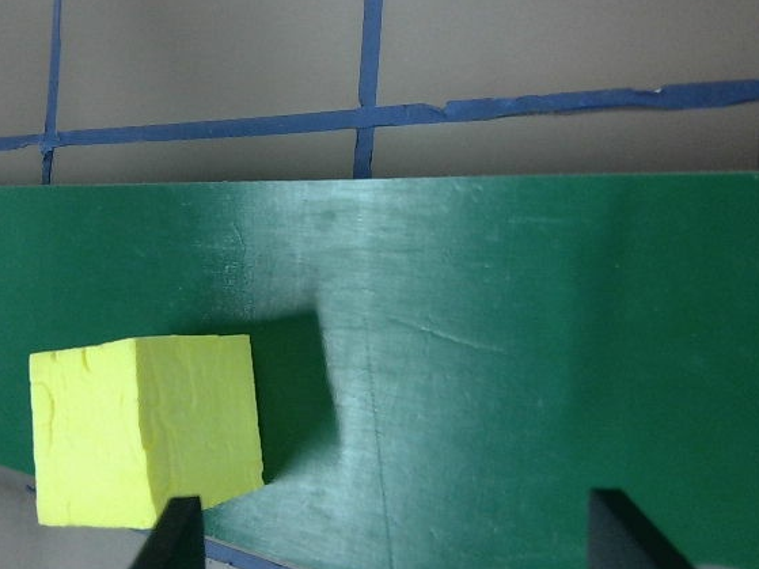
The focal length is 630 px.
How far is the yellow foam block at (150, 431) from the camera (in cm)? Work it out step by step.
Real size ≈ 8.3 cm
Endpoints: (34, 438), (257, 426)
Size in pixels = √((257 - 34)² + (438 - 426)²) = 223 px
Depth = focal length · real size / size in pixels = 630 · 8.3 / 223 = 23.4 cm
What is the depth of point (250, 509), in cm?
25.8
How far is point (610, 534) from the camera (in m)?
0.133
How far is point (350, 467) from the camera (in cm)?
23.9
